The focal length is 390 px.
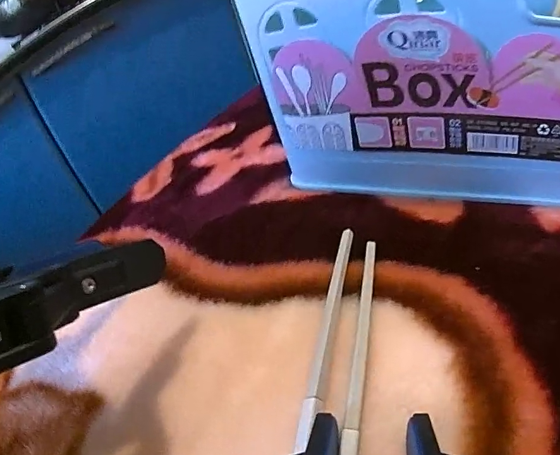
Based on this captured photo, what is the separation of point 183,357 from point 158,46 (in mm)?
618

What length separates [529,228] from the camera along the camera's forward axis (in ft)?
0.531

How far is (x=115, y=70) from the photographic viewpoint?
0.593m

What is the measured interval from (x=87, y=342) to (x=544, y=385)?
0.224 m

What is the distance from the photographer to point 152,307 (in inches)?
7.77

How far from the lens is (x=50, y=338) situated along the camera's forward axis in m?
0.091

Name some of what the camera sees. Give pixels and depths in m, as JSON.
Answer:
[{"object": "blue utensil box", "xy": [432, 79], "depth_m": 0.165}]

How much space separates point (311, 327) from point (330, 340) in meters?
0.013

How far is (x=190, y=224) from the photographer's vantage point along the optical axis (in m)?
0.253

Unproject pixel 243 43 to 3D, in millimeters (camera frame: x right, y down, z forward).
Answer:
(-86, -355, 688)

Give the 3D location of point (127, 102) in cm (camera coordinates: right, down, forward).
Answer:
(-27.5, -23.3, 63.0)

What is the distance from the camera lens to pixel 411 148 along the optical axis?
19.6cm

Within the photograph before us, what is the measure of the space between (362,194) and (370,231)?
0.042 metres

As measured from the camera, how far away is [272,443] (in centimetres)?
11.8

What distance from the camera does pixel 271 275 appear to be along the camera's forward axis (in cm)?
18.5

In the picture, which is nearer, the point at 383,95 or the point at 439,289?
the point at 439,289

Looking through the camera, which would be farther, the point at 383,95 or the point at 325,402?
the point at 383,95

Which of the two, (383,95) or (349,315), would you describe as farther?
(383,95)
